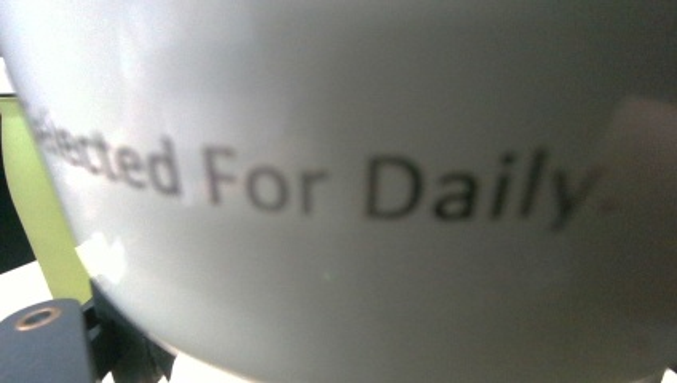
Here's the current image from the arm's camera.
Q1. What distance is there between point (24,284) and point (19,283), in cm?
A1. 0.9 cm

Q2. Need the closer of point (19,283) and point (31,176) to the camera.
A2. point (31,176)

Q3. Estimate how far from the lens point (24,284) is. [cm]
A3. 43.3 cm

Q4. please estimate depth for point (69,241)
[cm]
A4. 35.9 cm

